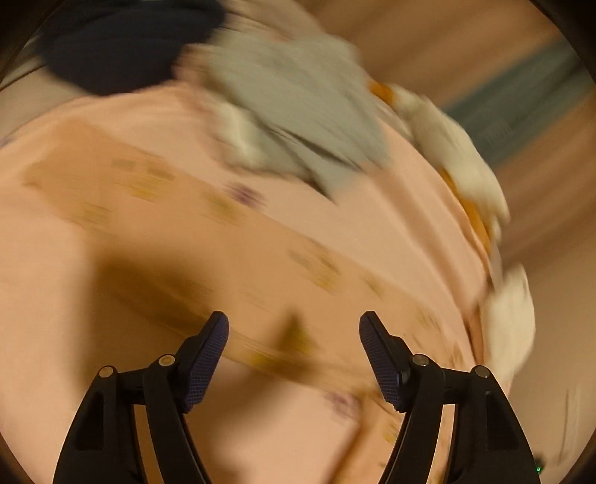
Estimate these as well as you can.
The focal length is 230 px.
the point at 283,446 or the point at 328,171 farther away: the point at 328,171
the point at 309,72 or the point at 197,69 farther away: the point at 309,72
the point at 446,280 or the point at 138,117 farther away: the point at 446,280
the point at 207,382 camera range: 7.6 centimeters
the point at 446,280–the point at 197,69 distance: 52.4 centimeters
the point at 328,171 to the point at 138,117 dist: 21.6 centimeters
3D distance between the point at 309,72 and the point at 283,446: 39.8 centimeters
